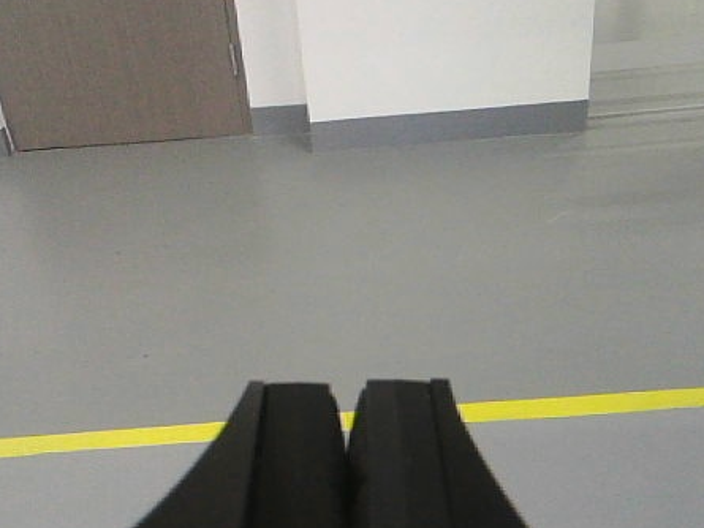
<question>Which has more distance from the camera: the spot at pixel (81, 381) or the white wall at (432, 3)?</question>
<answer>The white wall at (432, 3) is farther.</answer>
<question>Is it more than 5 feet from the camera to the brown door at (100, 16)? Return a boolean.</question>
<answer>True</answer>
<question>Could you check if the spot at pixel (233, 201) is closer to the camera than 3 feet? Return a boolean.</question>
<answer>False</answer>
<question>How much farther into the scene does the spot at pixel (340, 45) lie than the spot at pixel (116, 478) in feet?</question>
<answer>3.8 feet.</answer>
<question>Tell me how far into the scene the spot at pixel (677, 184) sits, measured from the camera. Answer in feet.</question>
<answer>Somewhere near 7.2 feet.</answer>
<question>Which has the larger distance to the camera, the spot at pixel (181, 199) or the spot at pixel (505, 358)?</question>
<answer>The spot at pixel (181, 199) lies farther out.</answer>
<question>If you stretched a string from the white wall at (432, 3) straight to the brown door at (100, 16), how long would it be in feet?</question>
<answer>Approximately 3.7 feet.</answer>
